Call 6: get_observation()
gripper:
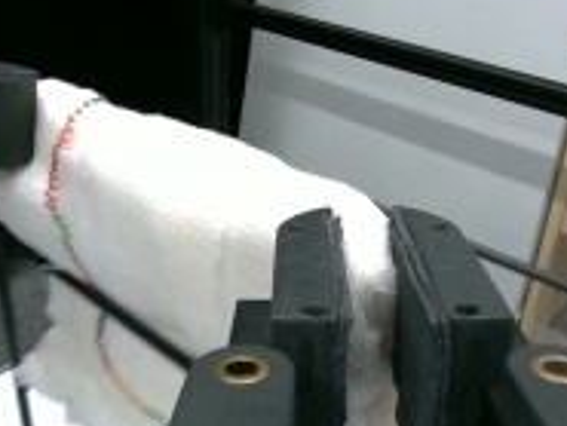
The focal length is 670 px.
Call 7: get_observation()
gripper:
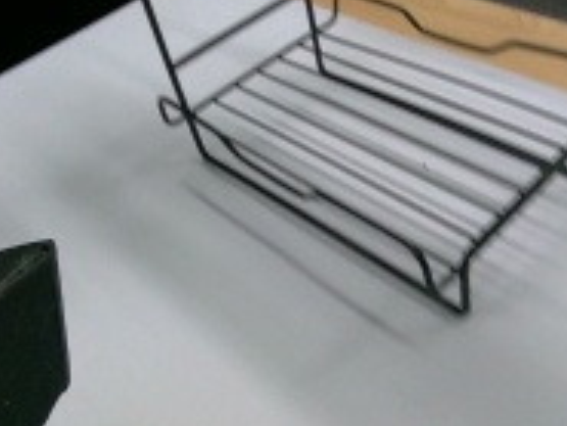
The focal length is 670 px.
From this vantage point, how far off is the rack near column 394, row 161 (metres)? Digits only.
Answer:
0.38
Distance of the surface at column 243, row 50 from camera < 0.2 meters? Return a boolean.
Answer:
false
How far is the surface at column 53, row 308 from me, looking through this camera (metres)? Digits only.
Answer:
0.09
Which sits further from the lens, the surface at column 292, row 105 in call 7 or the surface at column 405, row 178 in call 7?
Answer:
surface at column 292, row 105 in call 7
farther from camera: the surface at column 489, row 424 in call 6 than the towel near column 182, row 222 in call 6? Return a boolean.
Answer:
false
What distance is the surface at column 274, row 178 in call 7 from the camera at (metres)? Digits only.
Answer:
0.39
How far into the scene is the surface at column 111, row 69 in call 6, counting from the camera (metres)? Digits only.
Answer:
1.50
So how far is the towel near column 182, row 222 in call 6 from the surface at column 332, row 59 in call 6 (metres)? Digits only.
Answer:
1.52
